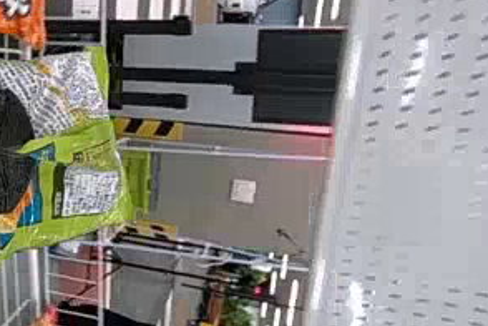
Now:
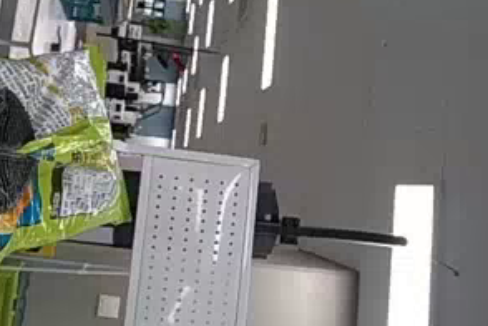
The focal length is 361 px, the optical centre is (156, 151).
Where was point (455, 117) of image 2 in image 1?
out of view
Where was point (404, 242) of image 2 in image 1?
out of view
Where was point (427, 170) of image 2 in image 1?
out of view
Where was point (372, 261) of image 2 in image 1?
out of view
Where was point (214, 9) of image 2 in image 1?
out of view
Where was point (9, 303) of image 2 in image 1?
[143, 183]
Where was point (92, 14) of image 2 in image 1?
out of view
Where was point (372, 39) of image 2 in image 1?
out of view
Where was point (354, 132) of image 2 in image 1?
out of view
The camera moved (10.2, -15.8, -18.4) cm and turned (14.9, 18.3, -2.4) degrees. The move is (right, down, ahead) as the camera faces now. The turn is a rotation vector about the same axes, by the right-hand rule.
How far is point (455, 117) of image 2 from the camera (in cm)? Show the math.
Match in image 1: out of view, so can't triangulate
Depth by eye: about 169.0 cm
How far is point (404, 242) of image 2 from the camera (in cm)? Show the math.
Match in image 1: out of view, so can't triangulate
Depth by eye: about 150.7 cm
